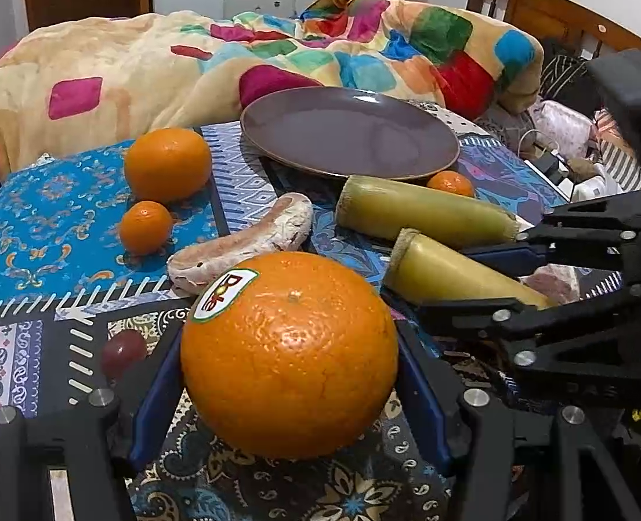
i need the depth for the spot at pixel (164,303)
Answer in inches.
The spot at pixel (164,303) has a depth from the camera of 6.9 inches.
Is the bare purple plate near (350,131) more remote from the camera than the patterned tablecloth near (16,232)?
Yes
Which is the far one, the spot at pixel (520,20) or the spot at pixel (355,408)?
In terms of distance to the camera, between the spot at pixel (520,20) and the spot at pixel (355,408) the larger belongs to the spot at pixel (520,20).
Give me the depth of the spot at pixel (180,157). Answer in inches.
The spot at pixel (180,157) is at a depth of 8.3 inches.
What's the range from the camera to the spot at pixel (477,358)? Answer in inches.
In camera coordinates, the spot at pixel (477,358) has a depth of 6.6 inches.
